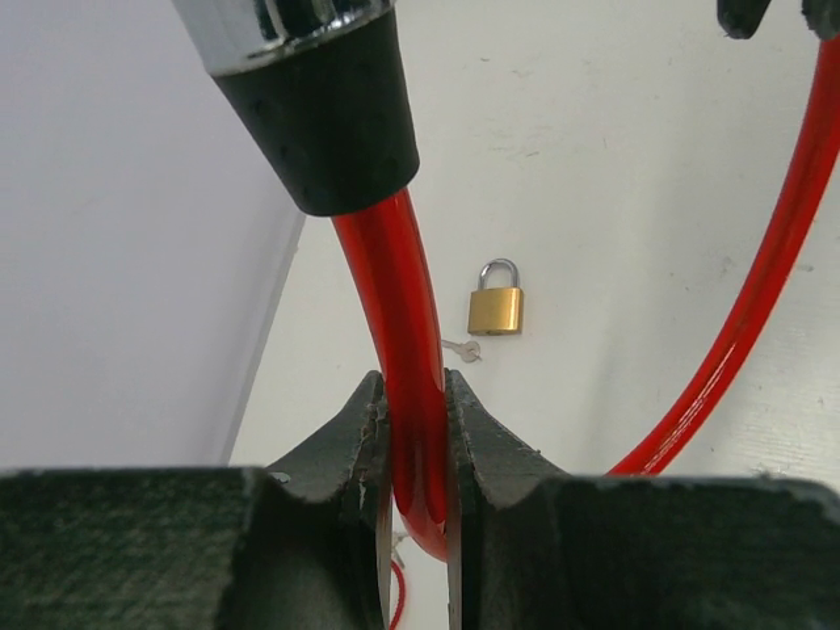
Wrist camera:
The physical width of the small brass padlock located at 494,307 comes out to 5 cm.
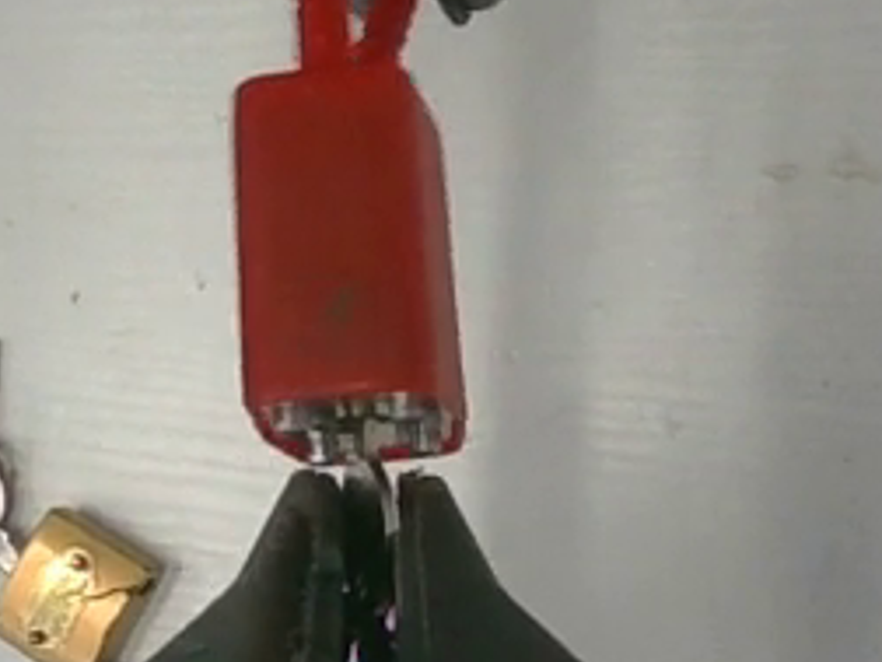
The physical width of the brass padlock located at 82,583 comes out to 3 cm.
